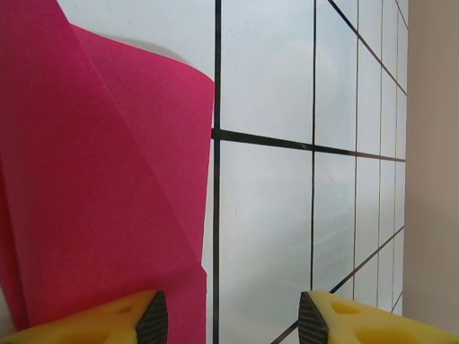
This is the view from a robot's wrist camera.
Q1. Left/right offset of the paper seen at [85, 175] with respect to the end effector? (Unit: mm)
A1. left: 34 millimetres

